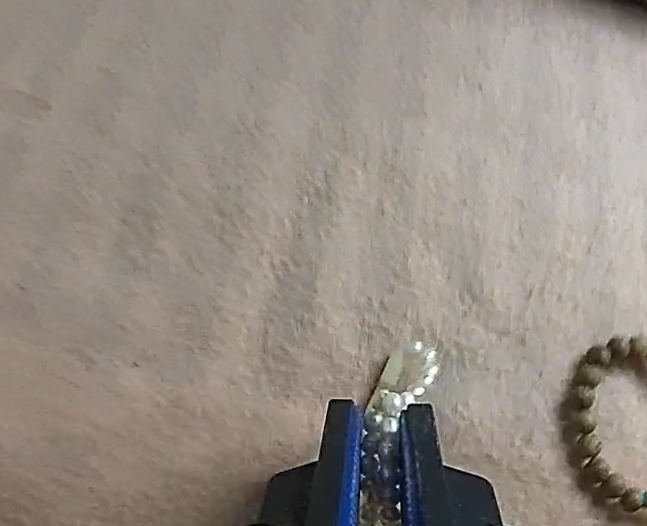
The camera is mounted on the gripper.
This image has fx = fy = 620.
In this image, the depth of point (521, 450) is roughly 14.4 cm.
The range from the camera to point (388, 353) is 14.9 cm.
Taking point (304, 264) as the reference, point (602, 75) is farther away by 4.3 cm.
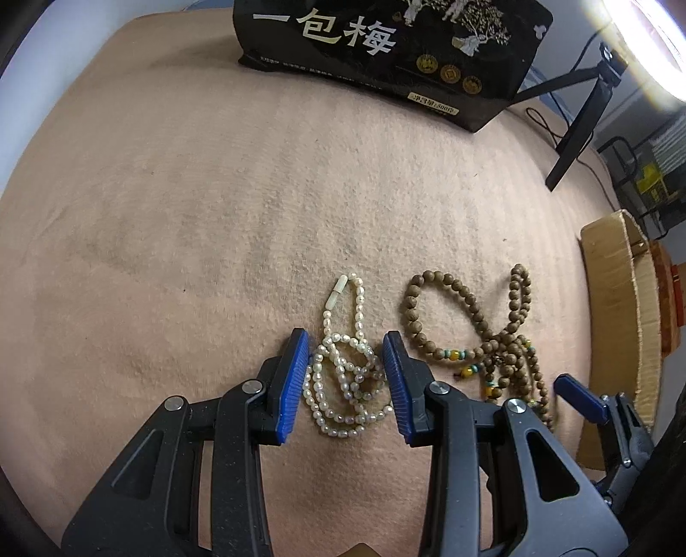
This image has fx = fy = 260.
In this image, the depth of point (512, 405) is roughly 6.3 cm.
The range from the camera to point (469, 150) is 18.9 cm.
Taking point (353, 117) as the reference, point (563, 220) is farther away by 3.6 cm.
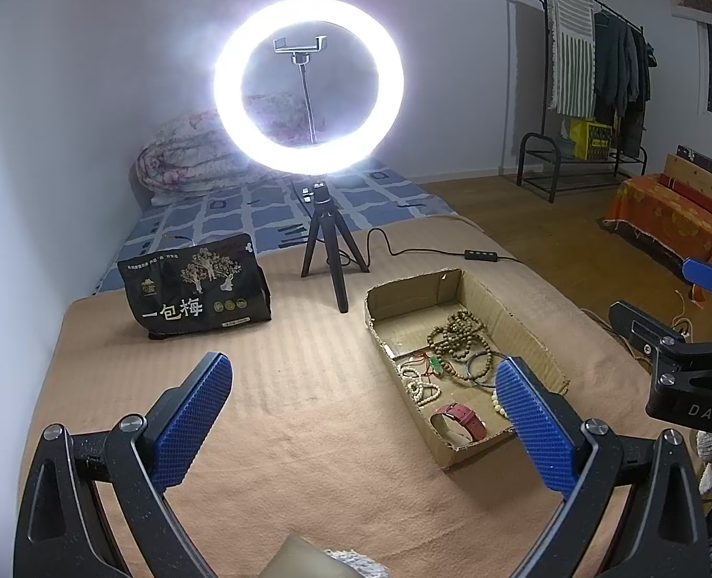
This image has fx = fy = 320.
In this image, the depth of the clothes rack near (600, 67) is roughly 128.8 cm.
The range from the camera to the bed near (276, 208) is 93.5 cm.
Taking point (479, 438) as the reference, point (478, 411) is farther away by 7.3 cm.
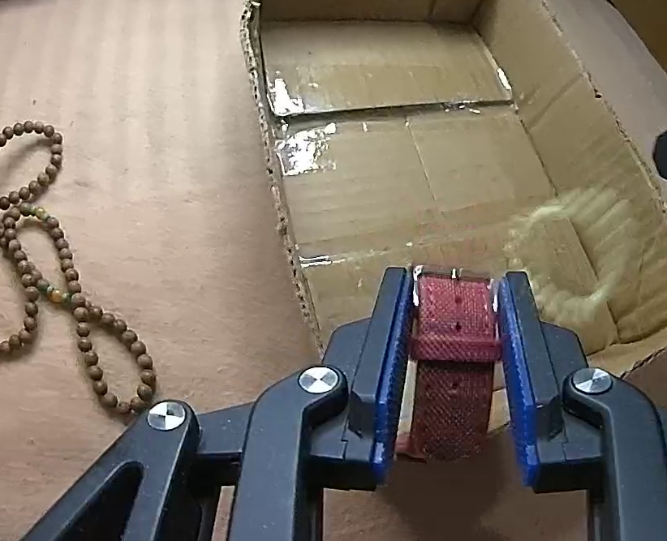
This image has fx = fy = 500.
In this image, the depth of the bed near (143, 101) is roughly 25.6 cm.
The range from the camera to the red watch strap near (455, 361) is 10.6 cm.
